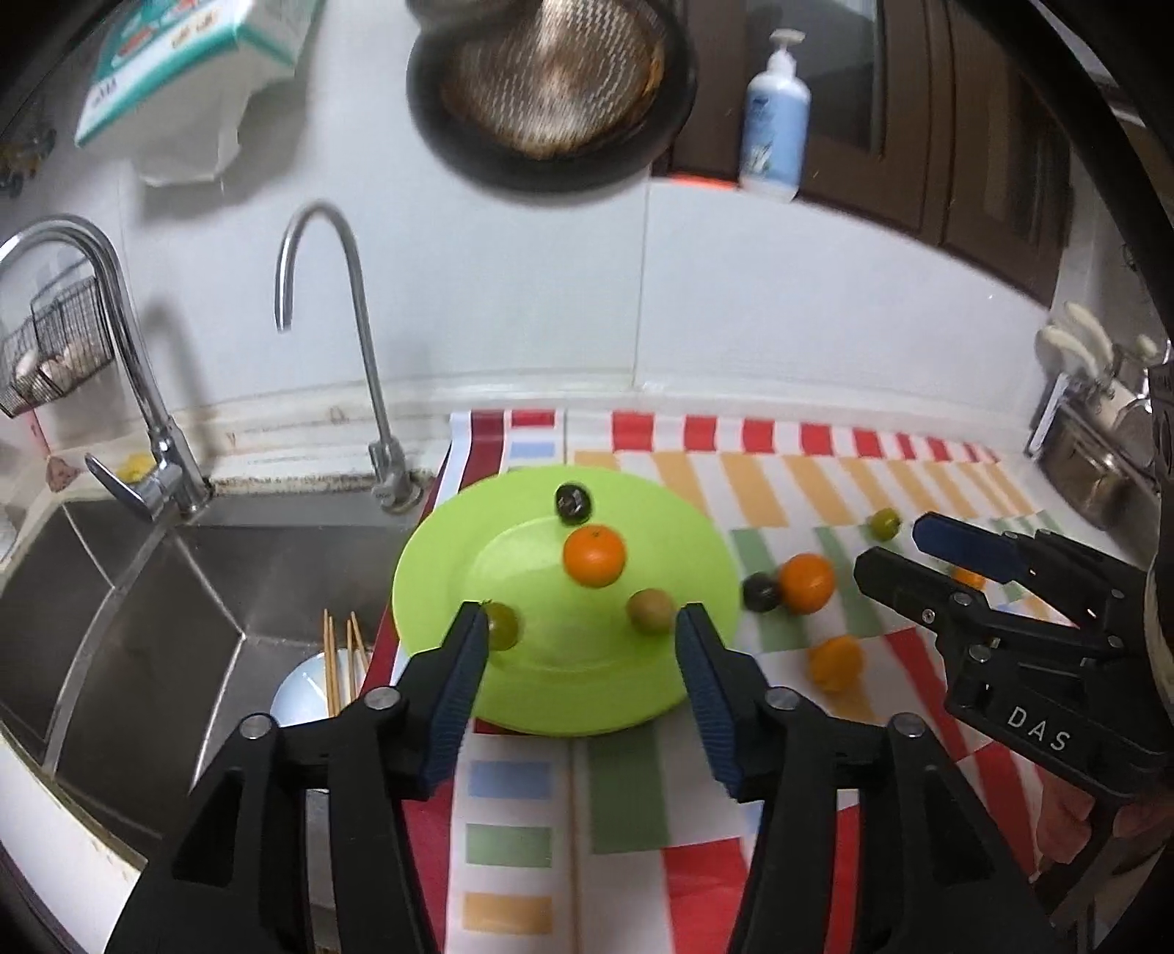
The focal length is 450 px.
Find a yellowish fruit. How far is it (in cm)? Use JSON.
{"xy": [650, 611], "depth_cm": 25.0}
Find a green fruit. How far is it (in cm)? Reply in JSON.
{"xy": [886, 523], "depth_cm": 32.1}
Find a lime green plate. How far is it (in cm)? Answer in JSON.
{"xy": [456, 580], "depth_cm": 28.4}
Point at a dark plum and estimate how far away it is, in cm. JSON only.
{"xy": [573, 503], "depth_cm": 32.1}
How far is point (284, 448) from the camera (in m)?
0.422
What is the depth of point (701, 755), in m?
0.203
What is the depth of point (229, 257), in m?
0.299
